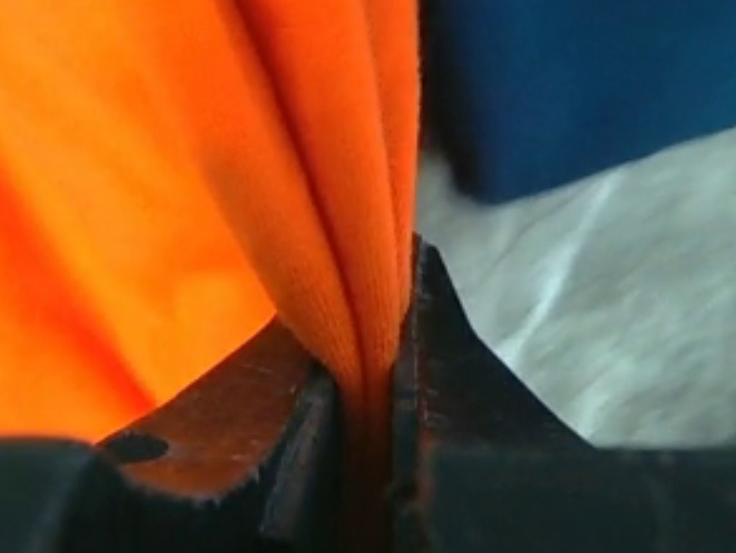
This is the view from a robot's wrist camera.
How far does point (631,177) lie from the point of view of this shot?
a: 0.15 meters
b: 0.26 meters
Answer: b: 0.26 meters
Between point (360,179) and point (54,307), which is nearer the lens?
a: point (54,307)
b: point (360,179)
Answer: b: point (360,179)
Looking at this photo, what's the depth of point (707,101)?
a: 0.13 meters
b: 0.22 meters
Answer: b: 0.22 meters
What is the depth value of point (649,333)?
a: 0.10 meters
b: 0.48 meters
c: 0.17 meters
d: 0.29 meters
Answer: d: 0.29 meters
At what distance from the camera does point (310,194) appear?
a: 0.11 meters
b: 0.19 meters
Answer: a: 0.11 meters
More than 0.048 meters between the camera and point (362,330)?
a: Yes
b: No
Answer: a: Yes
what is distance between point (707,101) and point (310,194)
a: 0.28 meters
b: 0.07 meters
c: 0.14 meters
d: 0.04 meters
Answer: c: 0.14 meters
